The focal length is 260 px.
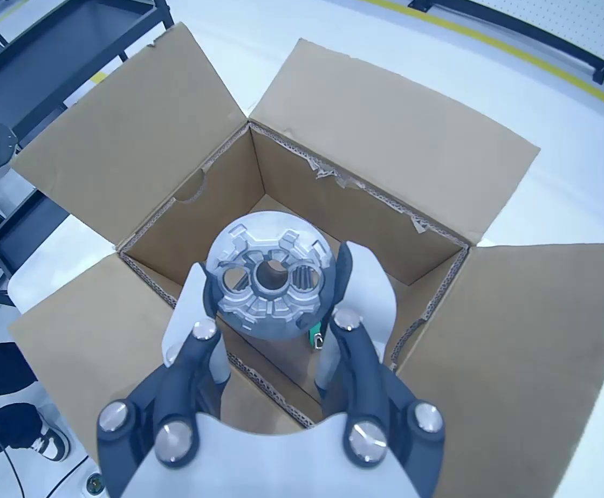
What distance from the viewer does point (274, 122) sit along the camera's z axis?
322 mm

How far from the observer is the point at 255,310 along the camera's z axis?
0.116 m

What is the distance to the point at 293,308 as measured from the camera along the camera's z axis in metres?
0.116

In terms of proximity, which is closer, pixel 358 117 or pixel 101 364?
pixel 101 364

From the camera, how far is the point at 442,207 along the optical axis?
0.270 m

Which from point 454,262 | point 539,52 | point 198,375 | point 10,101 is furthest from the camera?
point 539,52

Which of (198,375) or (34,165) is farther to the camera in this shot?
(34,165)

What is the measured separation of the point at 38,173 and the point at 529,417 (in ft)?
1.381

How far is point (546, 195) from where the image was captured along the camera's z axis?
1182 mm

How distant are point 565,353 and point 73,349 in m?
0.366

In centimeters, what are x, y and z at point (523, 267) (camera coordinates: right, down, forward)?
(17.9, 1.6, 21.3)

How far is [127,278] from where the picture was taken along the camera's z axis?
25.7cm

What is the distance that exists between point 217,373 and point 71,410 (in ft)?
0.679

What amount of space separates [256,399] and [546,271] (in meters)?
0.248

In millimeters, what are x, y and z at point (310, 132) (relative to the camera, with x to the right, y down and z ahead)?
(9, -135, 309)

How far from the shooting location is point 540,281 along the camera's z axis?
0.195 m

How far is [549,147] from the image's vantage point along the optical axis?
128.1cm

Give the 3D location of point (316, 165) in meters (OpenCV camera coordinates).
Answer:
(0.015, -0.097, 0.313)

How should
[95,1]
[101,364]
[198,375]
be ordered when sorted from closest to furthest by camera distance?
[198,375]
[101,364]
[95,1]

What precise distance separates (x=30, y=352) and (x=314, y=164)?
338mm

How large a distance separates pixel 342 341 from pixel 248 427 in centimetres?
17.5

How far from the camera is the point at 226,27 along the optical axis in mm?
1495
